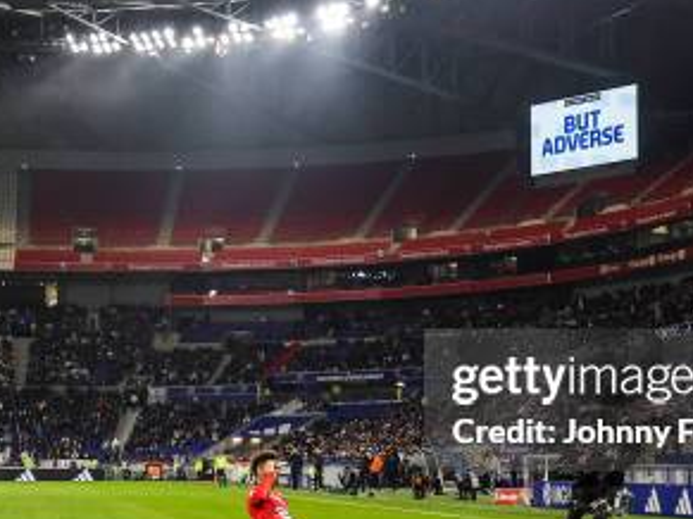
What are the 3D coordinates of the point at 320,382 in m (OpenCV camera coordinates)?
(-1.50, 6.97, 78.06)

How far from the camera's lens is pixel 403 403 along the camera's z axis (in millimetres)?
72426

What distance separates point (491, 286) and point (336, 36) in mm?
16434

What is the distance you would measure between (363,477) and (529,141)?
59.8 ft

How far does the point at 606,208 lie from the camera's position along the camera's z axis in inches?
2738

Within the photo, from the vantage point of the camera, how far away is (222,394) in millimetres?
78849

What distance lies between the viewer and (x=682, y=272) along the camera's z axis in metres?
66.7

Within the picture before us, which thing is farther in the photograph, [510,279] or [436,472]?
[510,279]

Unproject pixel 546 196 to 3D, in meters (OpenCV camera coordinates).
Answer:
(10.90, -3.45, 75.19)

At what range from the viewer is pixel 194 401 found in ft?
258

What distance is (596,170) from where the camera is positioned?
58.8m

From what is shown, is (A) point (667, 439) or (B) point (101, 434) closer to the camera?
(A) point (667, 439)

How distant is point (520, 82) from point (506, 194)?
21.9 feet

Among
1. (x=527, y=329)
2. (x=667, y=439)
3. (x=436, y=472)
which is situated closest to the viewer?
(x=667, y=439)

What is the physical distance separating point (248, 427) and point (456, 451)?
2469 centimetres

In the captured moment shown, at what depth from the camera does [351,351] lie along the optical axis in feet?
262

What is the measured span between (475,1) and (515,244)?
13.6 m

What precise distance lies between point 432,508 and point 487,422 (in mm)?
20912

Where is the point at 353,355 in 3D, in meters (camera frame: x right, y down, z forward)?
(0.40, 5.55, 79.17)

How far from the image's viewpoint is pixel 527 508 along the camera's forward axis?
39.5 metres

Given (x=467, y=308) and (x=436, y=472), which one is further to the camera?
(x=467, y=308)

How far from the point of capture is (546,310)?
7334cm

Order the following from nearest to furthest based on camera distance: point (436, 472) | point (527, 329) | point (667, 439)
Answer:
1. point (667, 439)
2. point (436, 472)
3. point (527, 329)
